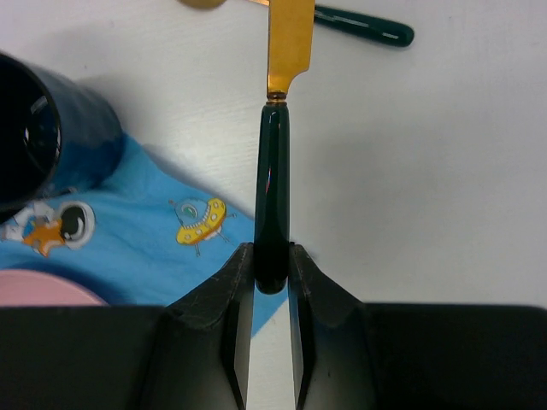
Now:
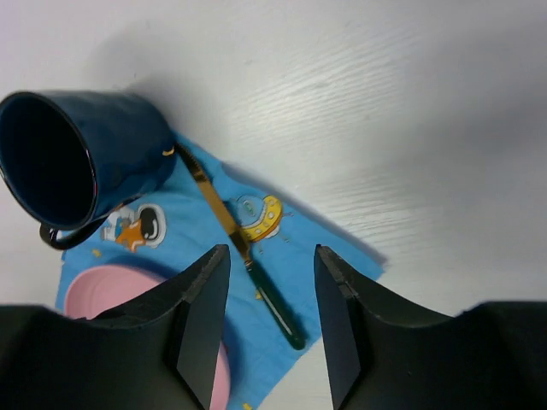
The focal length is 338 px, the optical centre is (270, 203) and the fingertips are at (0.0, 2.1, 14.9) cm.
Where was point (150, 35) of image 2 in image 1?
[112, 35]
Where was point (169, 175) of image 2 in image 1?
[109, 172]
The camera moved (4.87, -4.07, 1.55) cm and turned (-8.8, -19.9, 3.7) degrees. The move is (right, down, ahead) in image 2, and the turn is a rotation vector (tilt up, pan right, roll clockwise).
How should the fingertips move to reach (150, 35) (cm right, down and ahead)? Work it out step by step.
Match in image 1: (112, 35)
Lens distortion: small
Without the rotation = (112, 35) rotated by (8.8, 19.9, -3.7) degrees = (221, -7)
Disparity in x = 221 - 150 = 71 px
Pixels from centre = 221 - 270 = -49 px
Depth = (focal length × move right - pixels from centre × move ahead) / disparity = (338 × 4.87 - (-49) × 1.55) / 71 = (1646.06 - (-75.95)) / 71 = 1722.01 / 71 = 24.3 cm
Right of the camera ≈ -8.7 cm
Down from the camera ≈ -12.2 cm
From the fingertips = (right, down, depth) - fingertips = (-8.7, -12.2, 24.3) - (0.0, 2.1, 14.9) = (-8.7, -14.3, 9.4) cm
If I closed now, would that point be between the fingertips? no
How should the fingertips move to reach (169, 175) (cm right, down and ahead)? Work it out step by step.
Match in image 1: (109, 172)
Lens distortion: small
Without the rotation = (109, 172) rotated by (8.8, 19.9, -3.7) degrees = (232, 130)
Disparity in x = 232 - 169 = 63 px
Pixels from centre = 232 - 270 = -38 px
Depth = (focal length × move right - pixels from centre × move ahead) / disparity = (338 × 4.87 - (-38) × 1.55) / 63 = (1646.06 - (-58.9)) / 63 = 1704.96 / 63 = 27.1 cm
Right of the camera = (x - centre x) × depth / focal length = (169 - 270) × 27.1 / 338 = -8.1 cm
Down from the camera = (y - centre y) × depth / focal length = (175 - 203) × 27.1 / 338 = -2.2 cm
From the fingertips = (right, down, depth) - fingertips = (-8.1, -2.2, 27.1) - (0.0, 2.1, 14.9) = (-8.1, -4.3, 12.2) cm
If I closed now, would that point be between the fingertips? no
